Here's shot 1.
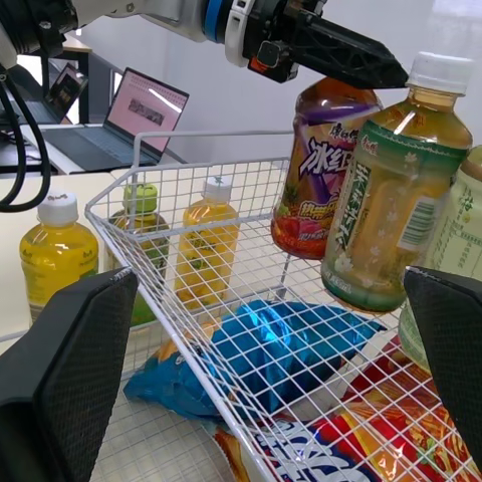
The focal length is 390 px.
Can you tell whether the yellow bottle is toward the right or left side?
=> left
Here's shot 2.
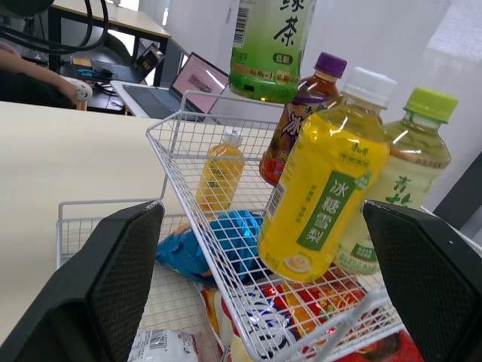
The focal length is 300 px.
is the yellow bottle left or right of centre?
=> right
